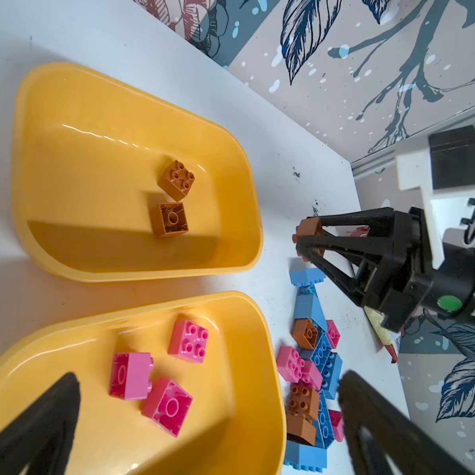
Question: What's the planar correction from the current tool axis to the blue lego at (306, 457)?
A) 117 millimeters left, 278 millimeters up
B) 117 millimeters right, 278 millimeters down
C) 117 millimeters right, 278 millimeters up
D) 117 millimeters left, 278 millimeters down
Answer: B)

Question: Seen from my wrist camera, is the pink lego at (168, 401) above or below my line, and how far?
A) 140 millimeters down
B) 140 millimeters up
Answer: A)

Question: Is the studded pink cube at (187, 347) on the left or right of the gripper as seen in the photo?
A) left
B) right
Answer: A)

Question: Along the direction of approach, how far does the pink lego at (168, 401) lie ahead of the tips?
A) 82 millimeters
B) 468 millimeters
C) 147 millimeters
D) 262 millimeters
Answer: A)

Question: What's the sideways correction so the jaws line up with the pink lego at (168, 401)?
A) 34 millimeters left
B) 34 millimeters right
Answer: A)

Question: Distance from the end of the fingers to the small brown lego at (176, 180), please.
A) 121 millimeters
B) 238 millimeters
C) 469 millimeters
D) 61 millimeters
Answer: B)

Question: What is the remaining forward travel for the fingers to reach the studded pink cube at (187, 347)?
A) 124 millimeters
B) 262 millimeters
C) 58 millimeters
Answer: A)

